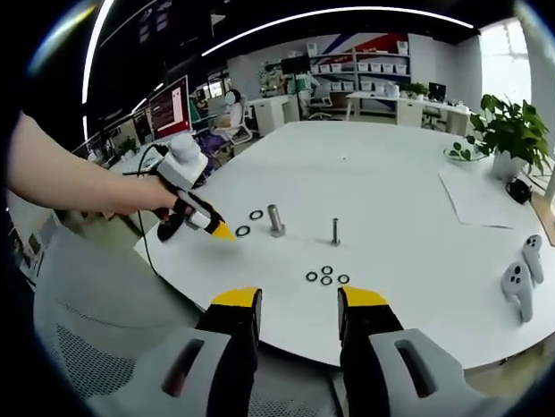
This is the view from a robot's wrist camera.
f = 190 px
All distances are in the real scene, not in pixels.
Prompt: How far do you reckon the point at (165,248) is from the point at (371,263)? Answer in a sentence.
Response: The direct distance between the point at (165,248) and the point at (371,263) works out to 480 mm.

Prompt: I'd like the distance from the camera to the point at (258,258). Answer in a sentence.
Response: Relative to the camera, the point at (258,258) sits at a depth of 352 mm.

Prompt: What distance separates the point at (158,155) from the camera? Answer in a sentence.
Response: The point at (158,155) is at a depth of 585 mm.

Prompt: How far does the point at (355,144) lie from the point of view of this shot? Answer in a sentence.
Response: Relative to the camera, the point at (355,144) sits at a depth of 707 mm.

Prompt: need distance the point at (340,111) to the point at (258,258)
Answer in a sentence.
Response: In the real scene, the point at (340,111) and the point at (258,258) are separated by 5442 mm, point to point.

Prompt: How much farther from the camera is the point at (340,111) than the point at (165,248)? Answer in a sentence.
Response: Behind the point at (165,248), at a greater camera distance, sits the point at (340,111), by 4198 mm.

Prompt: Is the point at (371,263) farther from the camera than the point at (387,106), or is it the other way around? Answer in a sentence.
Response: As for the point at (371,263) and the point at (387,106), the farther away is the point at (387,106).

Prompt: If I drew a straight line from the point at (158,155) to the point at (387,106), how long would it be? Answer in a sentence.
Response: The Euclidean distance from the point at (158,155) to the point at (387,106) measures 5483 mm.

